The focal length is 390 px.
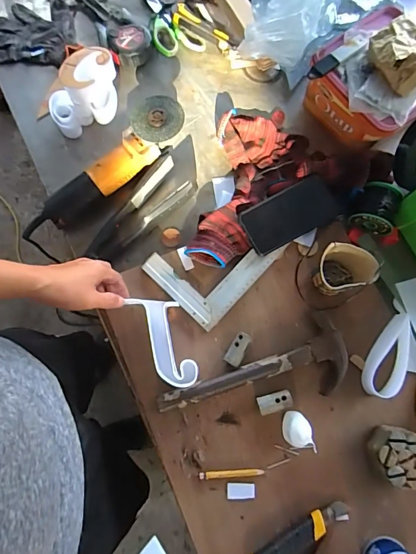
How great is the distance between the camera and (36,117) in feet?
2.319

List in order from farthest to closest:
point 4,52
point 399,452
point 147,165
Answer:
point 4,52
point 147,165
point 399,452

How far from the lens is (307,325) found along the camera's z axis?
0.627m

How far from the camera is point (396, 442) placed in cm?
56.2

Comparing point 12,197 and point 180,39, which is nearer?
point 180,39

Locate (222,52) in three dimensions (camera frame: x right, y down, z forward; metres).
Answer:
(0.029, -0.449, 0.736)

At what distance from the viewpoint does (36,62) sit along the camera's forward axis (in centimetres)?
72.3

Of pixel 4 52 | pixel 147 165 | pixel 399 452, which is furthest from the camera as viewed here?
pixel 4 52

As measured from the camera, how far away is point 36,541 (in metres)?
0.331

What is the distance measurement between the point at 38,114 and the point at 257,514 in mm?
764

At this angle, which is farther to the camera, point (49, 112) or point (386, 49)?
point (49, 112)

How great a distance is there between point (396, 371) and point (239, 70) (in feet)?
1.995

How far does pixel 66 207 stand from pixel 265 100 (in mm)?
429

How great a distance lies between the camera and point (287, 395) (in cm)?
59.7

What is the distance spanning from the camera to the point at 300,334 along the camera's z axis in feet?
2.050

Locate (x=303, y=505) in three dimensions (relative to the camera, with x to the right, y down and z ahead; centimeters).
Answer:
(13.5, 32.2, 58.5)

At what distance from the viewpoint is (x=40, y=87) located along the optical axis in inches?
27.88

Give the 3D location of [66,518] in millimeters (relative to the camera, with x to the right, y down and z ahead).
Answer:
(-159, 268, 459)

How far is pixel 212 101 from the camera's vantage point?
0.738 meters

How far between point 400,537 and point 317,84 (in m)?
0.709

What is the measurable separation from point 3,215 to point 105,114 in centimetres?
98.7

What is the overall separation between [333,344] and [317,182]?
26.7 centimetres
